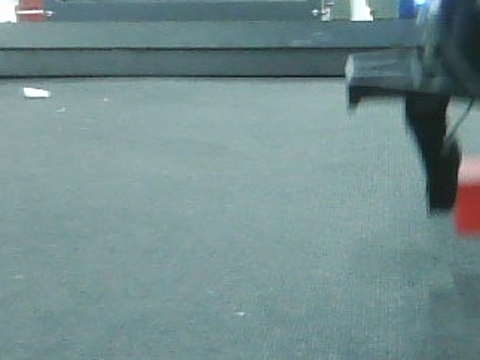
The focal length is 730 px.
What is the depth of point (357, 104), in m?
0.378
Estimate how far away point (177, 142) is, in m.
0.773
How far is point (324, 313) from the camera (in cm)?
40.8
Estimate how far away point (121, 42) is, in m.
1.102
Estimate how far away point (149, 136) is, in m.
0.780
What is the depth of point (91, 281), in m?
0.452
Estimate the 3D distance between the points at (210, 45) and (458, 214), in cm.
79.6
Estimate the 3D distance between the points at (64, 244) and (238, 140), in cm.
30.0
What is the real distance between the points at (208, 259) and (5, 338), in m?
0.139
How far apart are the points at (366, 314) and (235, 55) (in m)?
0.799
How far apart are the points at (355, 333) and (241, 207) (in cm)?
23.2
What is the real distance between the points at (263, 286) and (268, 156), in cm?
30.3
